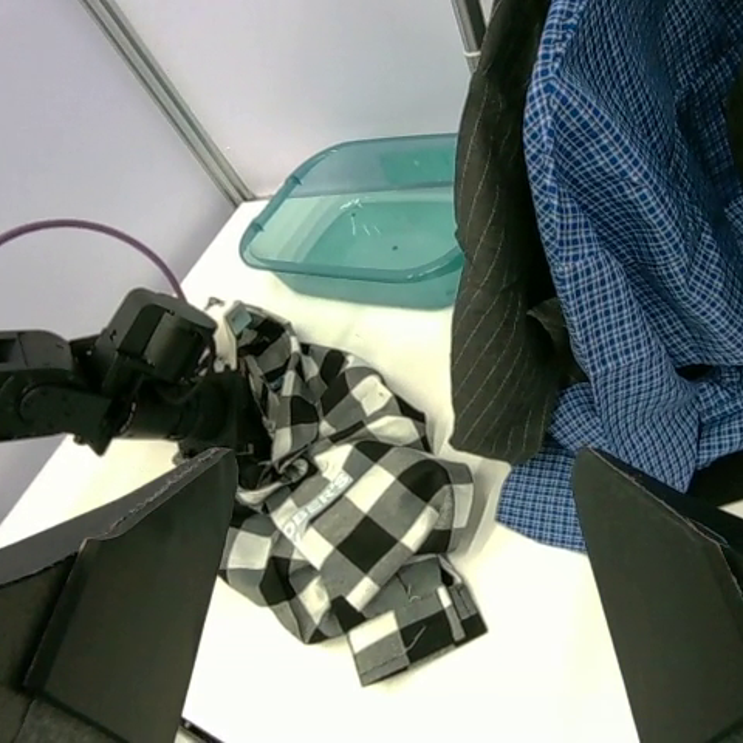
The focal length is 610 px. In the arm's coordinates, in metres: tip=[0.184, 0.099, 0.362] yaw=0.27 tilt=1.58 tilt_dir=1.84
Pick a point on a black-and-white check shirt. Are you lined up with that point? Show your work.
Black-and-white check shirt: at (352, 517)
Going straight down, the gripper lands at: (613, 728)
Gap right in the picture ≈ -0.168 m
Gap up in the picture ≈ 0.157 m
Picture right, in the arm's axes = (cos(yaw), sin(yaw)) = (cos(0.27), sin(0.27)) = (0.964, 0.267)
Picture up, in the arm's axes = (-sin(yaw), cos(yaw)) = (-0.267, 0.964)
Move = gap right · picture right + gap up · picture up = -0.168 · (0.964, 0.267) + 0.157 · (-0.267, 0.964) = (-0.204, 0.106) m
Target = tip + move = (0.184, 0.099) + (-0.204, 0.106) = (-0.020, 0.205) m
Distance to move = √((-0.204)² + 0.106²) = 0.230 m
Lined up (within 0.02 m)? 0.230 ≥ 0.02, so no
